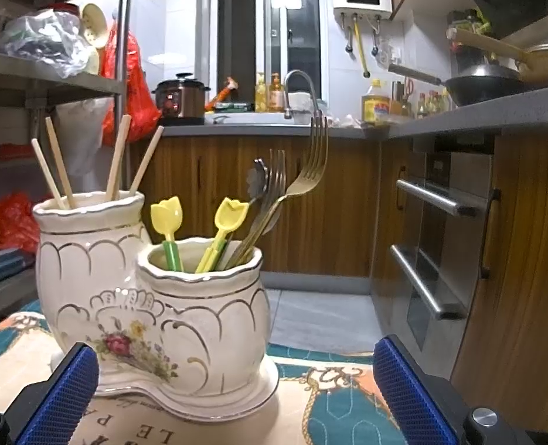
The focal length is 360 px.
(1) Identify whichever of pixel (397, 273) and pixel (145, 37) lies farther from the camera.
(1) pixel (397, 273)
(2) pixel (145, 37)
Solution: (2)
(2) From where this photo was taken, how far away is pixel (257, 71)?
(1) 2.21 metres
(2) 1.10 metres
Solution: (1)
(3) Where along the depth axis is pixel (194, 417), counting from the camera?
(1) 0.11 metres
(2) 0.05 metres
(3) 0.21 metres
(4) 0.41 metres
Solution: (3)
(4) Depth reading at pixel (208, 162)?
(1) 7.10 metres
(2) 3.43 metres
(3) 1.66 metres
Solution: (3)
(5) I want to know how far pixel (290, 284) is from the camera.
(1) 0.97 metres
(2) 3.12 metres
(3) 5.59 metres
(4) 1.74 metres
Solution: (4)
(6) How far is pixel (290, 284) located from pixel (397, 273)?
(1) 0.20 metres
(2) 1.20 metres
(3) 0.66 metres
(4) 0.36 metres
Solution: (3)
(7) 0.5 metres: is pixel (401, 213) farther than that from the camera?
(1) No
(2) Yes
Solution: (2)
(8) How far do you reckon pixel (257, 71) is from pixel (401, 213)?
(1) 1.49 metres
(2) 0.44 metres
(3) 2.76 metres
(4) 0.81 metres
Solution: (1)
